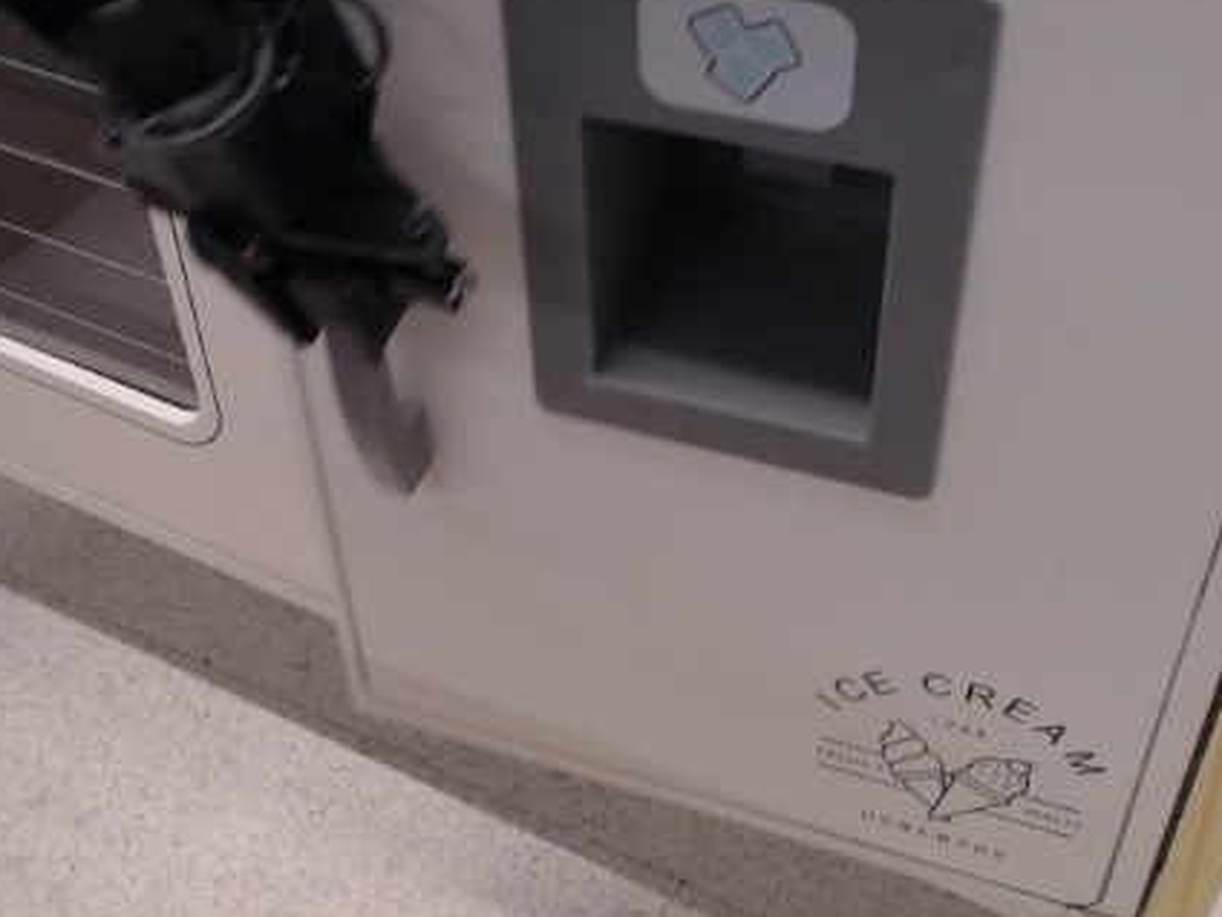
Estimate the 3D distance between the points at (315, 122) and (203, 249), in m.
0.054
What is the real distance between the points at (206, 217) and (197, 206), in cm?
0.4
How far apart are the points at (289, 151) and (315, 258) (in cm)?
3.2
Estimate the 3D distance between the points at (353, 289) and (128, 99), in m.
0.079
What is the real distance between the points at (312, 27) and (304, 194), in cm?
4.0
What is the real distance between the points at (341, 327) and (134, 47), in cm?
10.7
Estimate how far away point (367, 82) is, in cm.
42.5
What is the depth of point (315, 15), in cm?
39.8
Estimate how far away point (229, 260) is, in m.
0.444
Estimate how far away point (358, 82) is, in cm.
42.2
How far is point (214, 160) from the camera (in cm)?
39.5
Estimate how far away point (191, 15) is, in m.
0.358
